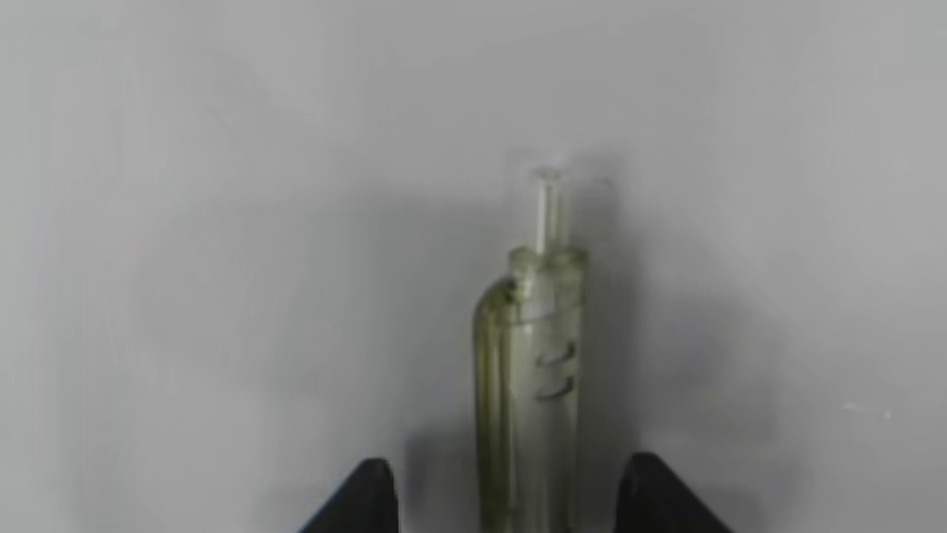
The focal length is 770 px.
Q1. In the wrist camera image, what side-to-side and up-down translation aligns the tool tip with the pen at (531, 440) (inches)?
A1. Right by 0.2 in; up by 0.5 in

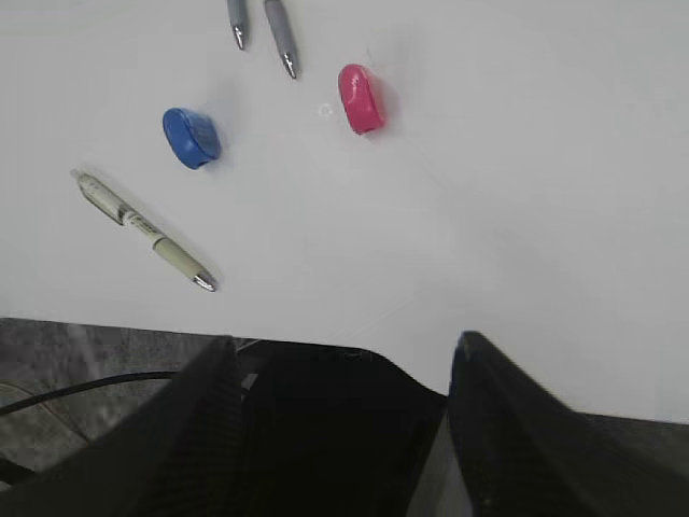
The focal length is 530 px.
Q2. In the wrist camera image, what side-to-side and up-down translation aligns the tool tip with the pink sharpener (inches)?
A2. Right by 0.6 in; up by 0.8 in

